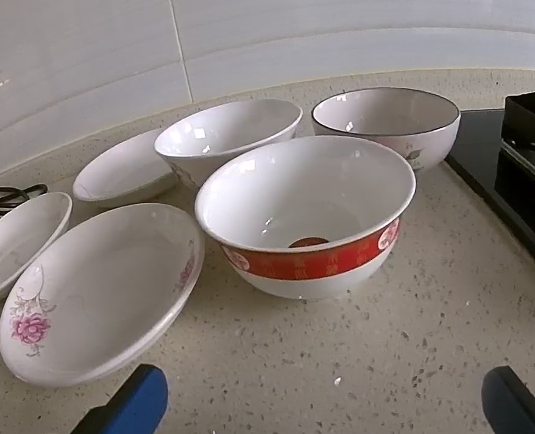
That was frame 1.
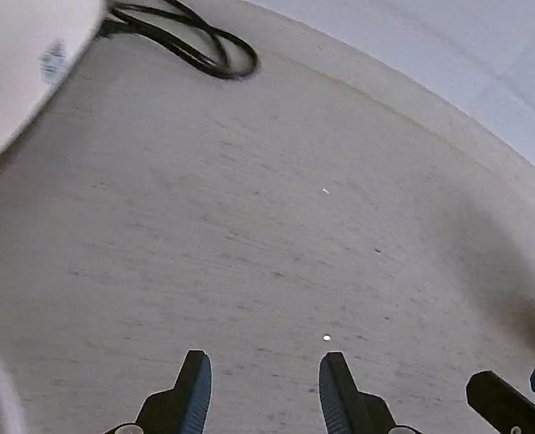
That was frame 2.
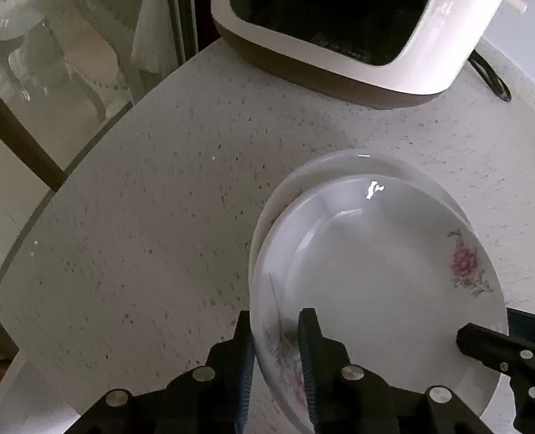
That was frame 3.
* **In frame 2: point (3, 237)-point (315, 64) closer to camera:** point (3, 237)
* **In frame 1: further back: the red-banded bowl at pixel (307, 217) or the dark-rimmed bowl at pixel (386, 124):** the dark-rimmed bowl
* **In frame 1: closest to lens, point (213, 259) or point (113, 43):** point (213, 259)
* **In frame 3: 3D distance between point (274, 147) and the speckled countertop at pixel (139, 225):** 11 cm
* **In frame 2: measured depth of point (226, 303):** 24 cm
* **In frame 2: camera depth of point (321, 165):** 32 cm
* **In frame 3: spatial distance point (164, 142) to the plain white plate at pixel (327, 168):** 12 cm
